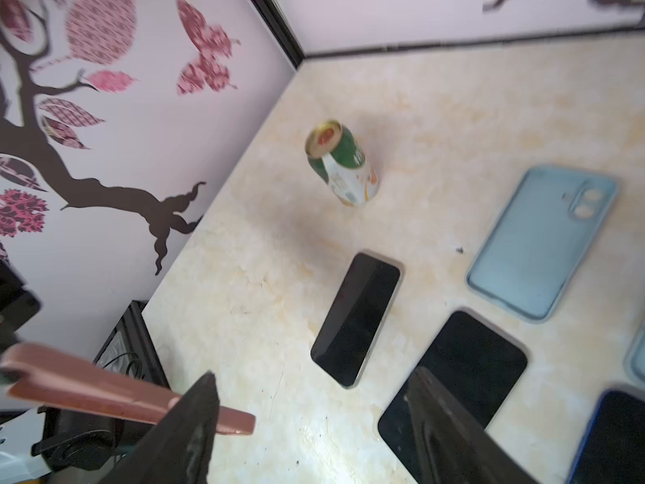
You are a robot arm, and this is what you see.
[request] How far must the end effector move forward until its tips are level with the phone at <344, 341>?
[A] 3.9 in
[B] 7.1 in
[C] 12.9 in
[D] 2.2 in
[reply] B
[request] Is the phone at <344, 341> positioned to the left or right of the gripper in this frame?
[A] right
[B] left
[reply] A
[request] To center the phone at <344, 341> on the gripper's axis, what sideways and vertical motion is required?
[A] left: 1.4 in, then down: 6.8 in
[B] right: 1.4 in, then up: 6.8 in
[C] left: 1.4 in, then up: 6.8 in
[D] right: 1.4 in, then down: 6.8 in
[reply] D
